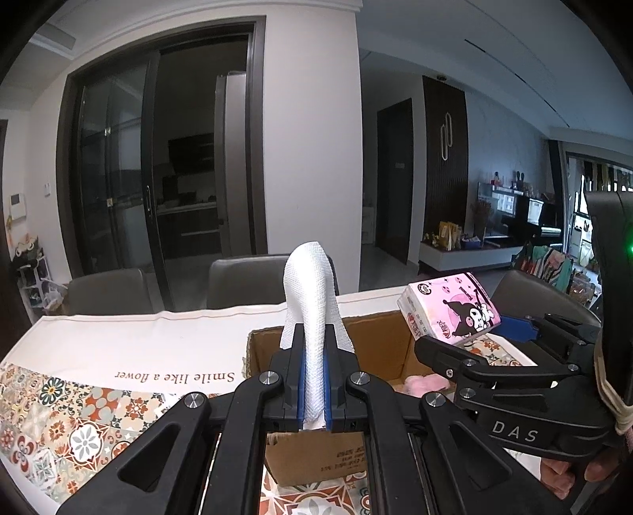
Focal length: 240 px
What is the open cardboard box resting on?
The cardboard box is on a table covered with a patterned tablecloth.
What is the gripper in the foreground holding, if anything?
A white textured cloth
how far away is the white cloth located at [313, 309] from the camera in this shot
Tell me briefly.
Close to 12.7 centimeters.
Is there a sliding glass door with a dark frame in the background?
Yes, there is a dark-framed sliding glass door on the left side of the background.
